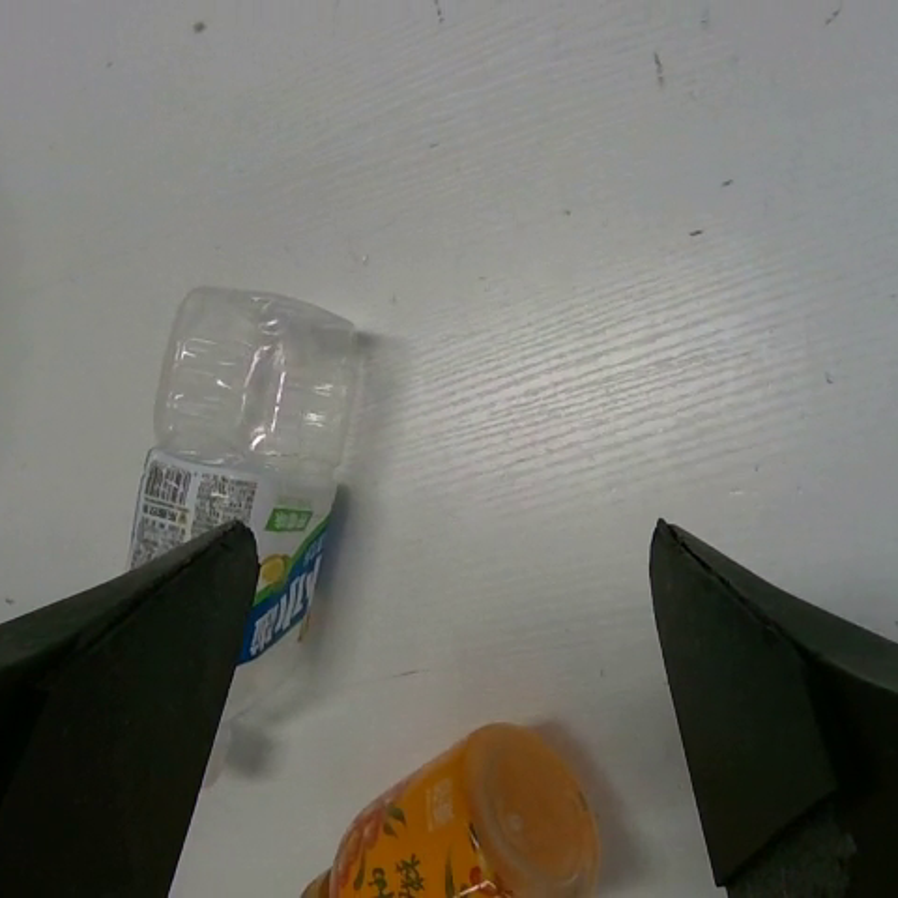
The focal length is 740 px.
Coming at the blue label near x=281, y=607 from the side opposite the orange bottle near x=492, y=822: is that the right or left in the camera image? left
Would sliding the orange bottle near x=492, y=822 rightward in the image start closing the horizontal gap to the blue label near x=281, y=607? no
